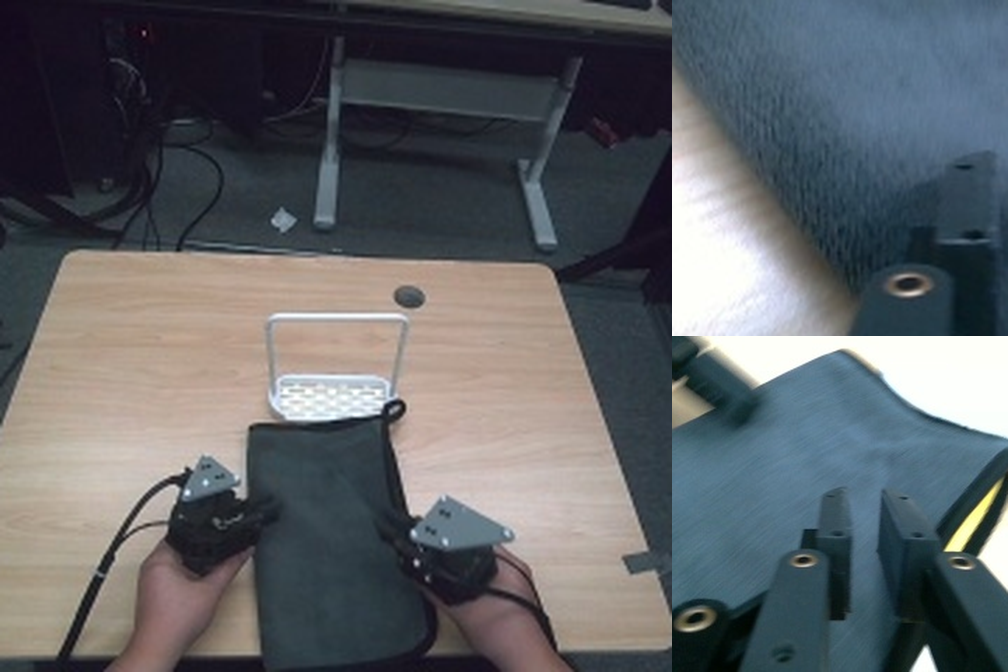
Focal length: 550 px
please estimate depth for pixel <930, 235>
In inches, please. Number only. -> 3
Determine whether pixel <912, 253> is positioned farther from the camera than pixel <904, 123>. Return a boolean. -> false
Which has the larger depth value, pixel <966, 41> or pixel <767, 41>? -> pixel <966, 41>
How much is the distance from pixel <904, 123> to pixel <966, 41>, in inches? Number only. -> 2
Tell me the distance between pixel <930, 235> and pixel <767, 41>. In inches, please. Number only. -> 2
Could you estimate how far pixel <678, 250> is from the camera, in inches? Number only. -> 5
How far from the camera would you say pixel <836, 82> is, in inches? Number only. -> 5
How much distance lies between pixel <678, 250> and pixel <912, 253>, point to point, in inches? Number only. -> 2
